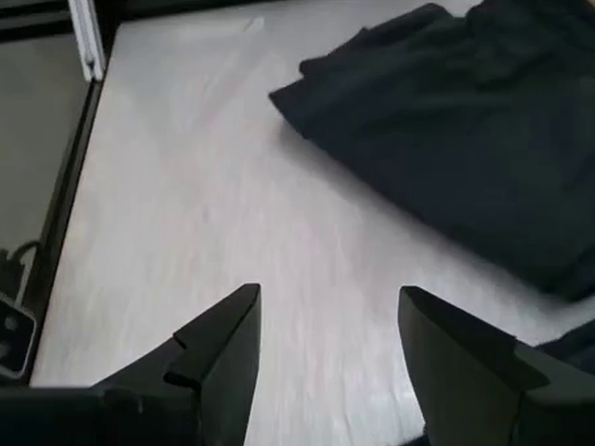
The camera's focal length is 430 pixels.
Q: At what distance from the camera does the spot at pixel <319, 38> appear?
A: about 0.494 m
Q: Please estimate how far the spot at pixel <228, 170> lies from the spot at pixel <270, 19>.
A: about 0.258 m
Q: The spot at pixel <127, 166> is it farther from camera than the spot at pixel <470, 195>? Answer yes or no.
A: yes
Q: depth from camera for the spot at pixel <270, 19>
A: about 0.530 m
